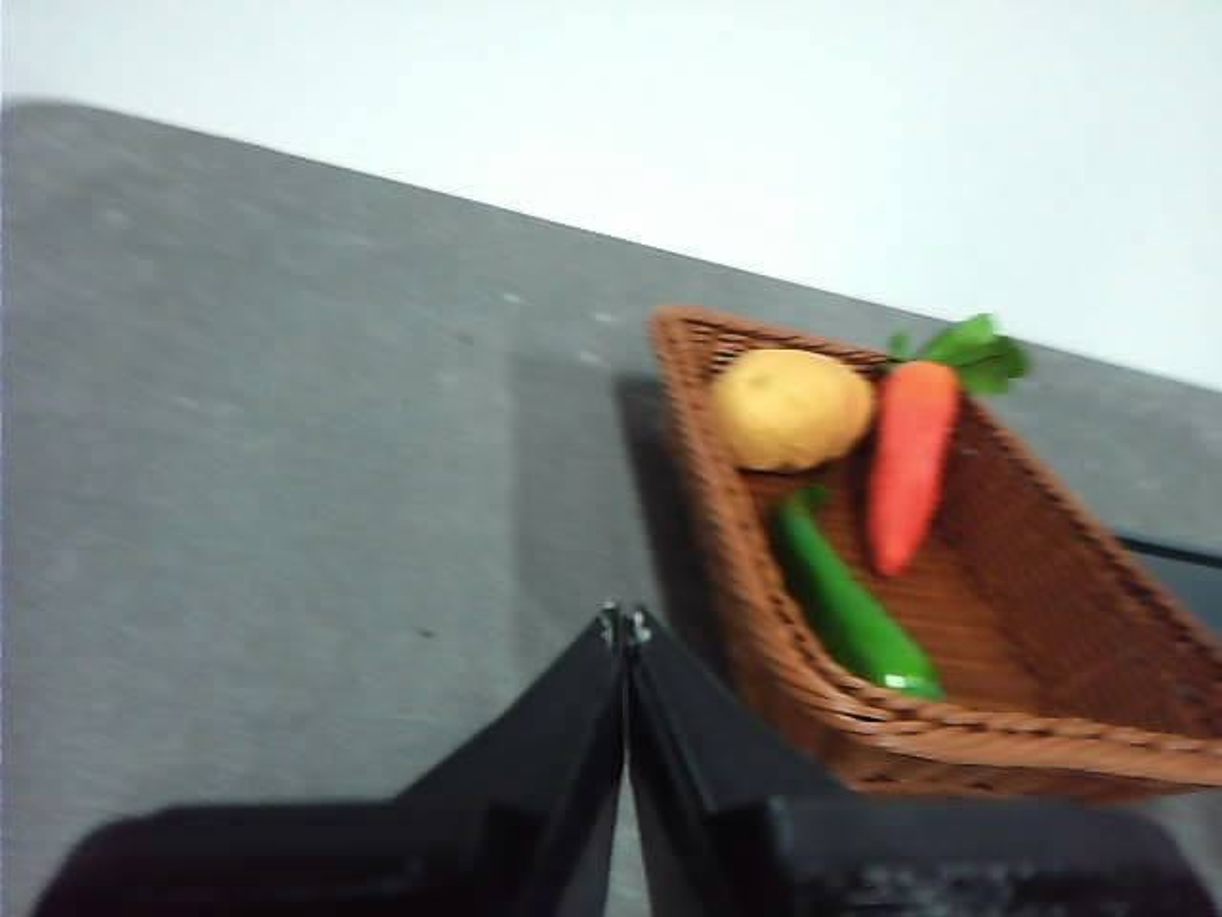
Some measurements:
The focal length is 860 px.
estimated width of the orange carrot ... 3 centimeters
the orange carrot or the pepper nearer camera ... the pepper
line length the tan potato at (787, 405) to the orange carrot at (911, 461) ... 7 centimeters
range to the brown wicker basket ... 26 centimeters
the tan potato observed depth ... 42 centimeters
